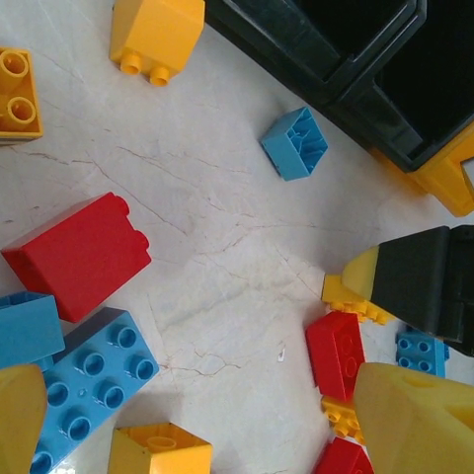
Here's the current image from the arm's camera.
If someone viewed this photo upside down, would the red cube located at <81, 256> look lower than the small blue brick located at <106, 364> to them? yes
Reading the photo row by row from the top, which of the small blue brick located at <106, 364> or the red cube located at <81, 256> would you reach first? the red cube
